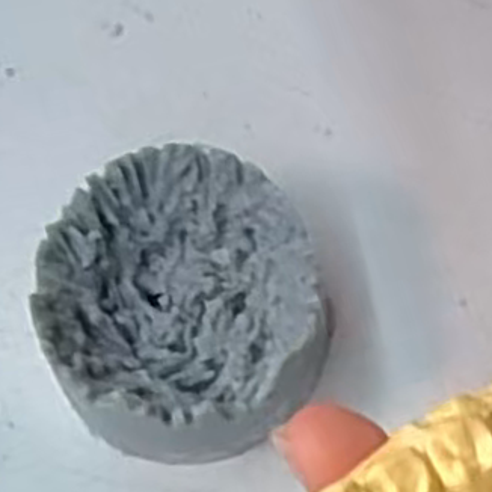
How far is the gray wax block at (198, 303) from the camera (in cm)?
19.8
